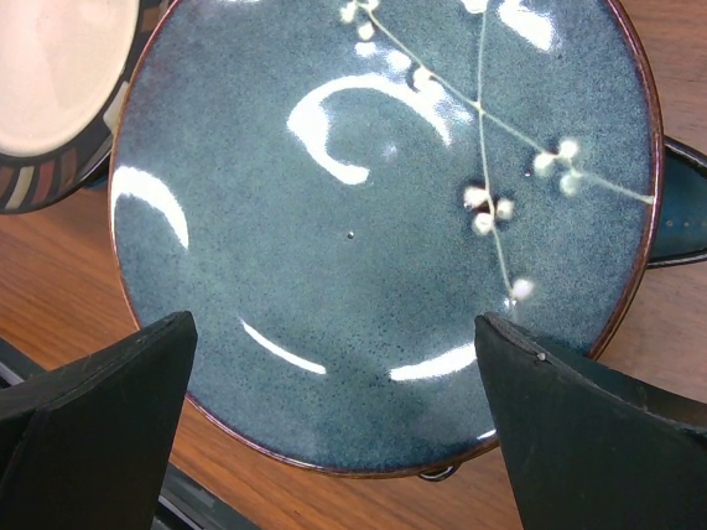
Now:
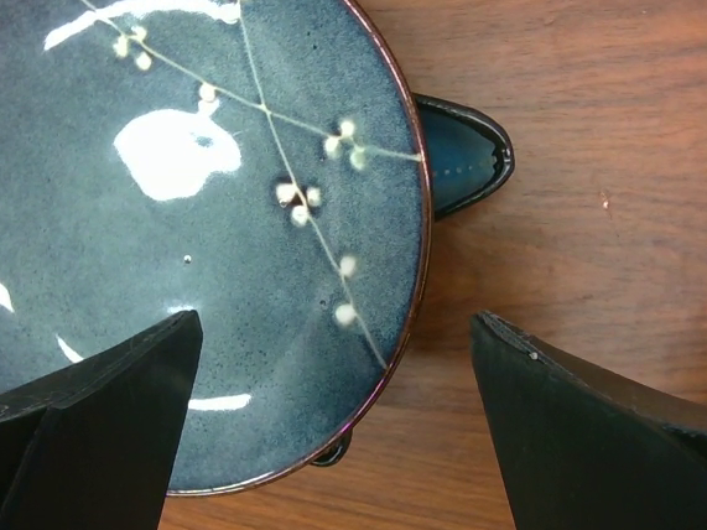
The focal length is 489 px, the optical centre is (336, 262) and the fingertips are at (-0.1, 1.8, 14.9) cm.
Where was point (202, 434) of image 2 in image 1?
[316, 407]
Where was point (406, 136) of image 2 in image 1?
[642, 174]
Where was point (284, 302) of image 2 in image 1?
[438, 305]
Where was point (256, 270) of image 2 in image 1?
[419, 265]
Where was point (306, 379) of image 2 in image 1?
[441, 389]
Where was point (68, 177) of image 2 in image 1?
[256, 125]
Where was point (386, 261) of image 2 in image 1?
[572, 297]
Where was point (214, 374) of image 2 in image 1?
[343, 354]
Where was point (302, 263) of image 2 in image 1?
[471, 272]
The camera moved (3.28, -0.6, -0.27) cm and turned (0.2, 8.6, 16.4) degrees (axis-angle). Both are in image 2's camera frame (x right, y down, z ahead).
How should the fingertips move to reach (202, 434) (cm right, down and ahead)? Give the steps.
In image 1: (316, 407)
Lens distortion: small
Without the rotation = (316, 407) rotated by (-0.2, -8.6, -16.4) degrees = (285, 421)
Disparity in x = 285 − 202 = 83 px
Pixels from centre = 285 − 336 = -51 px
Depth = (focal length × move right − pixels from centre × move ahead) / disparity = (489 × 3.28 − (-51) × (-0.27)) / 83 = (1603.92 − 13.77) / 83 = 1590.15 / 83 = 19.2 cm
Right of the camera = (x − centre x) × depth / focal length = (202 − 336) × 19.2 / 489 = -5.3 cm
Down from the camera = (y − centre y) × depth / focal length = (434 − 262) × 19.2 / 489 = 6.8 cm
From the fingertips = (right, down, depth) − fingertips = (-5.3, 6.8, 19.2) − (-0.1, 1.8, 14.9) = (-5.2, 5.0, 4.3) cm
Would the fingertips close on that exact spot? no
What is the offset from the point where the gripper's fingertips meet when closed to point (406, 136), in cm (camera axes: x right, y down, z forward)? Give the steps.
In image 1: (642, 174)
Lens distortion: small
Without the rotation = (642, 174) rotated by (-0.2, -8.6, -16.4) degrees = (515, 115)
Disparity in x = 515 − 406 = 109 px
Pixels from centre = 515 − 336 = 179 px
Depth = (focal length × move right − pixels from centre × move ahead) / disparity = (489 × 3.28 − 179 × (-0.27)) / 109 = (1603.92 − (-48.33)) / 109 = 1652.25 / 109 = 15.2 cm
Right of the camera = (x − centre x) × depth / focal length = (406 − 336) × 15.2 / 489 = 2.2 cm
Down from the camera = (y − centre y) × depth / focal length = (136 − 262) × 15.2 / 489 = -3.9 cm
From the fingertips = (right, down, depth) − fingertips = (2.2, -3.9, 15.2) − (-0.1, 1.8, 14.9) = (2.3, -5.7, 0.3) cm
Would the fingertips close on that exact spot? no
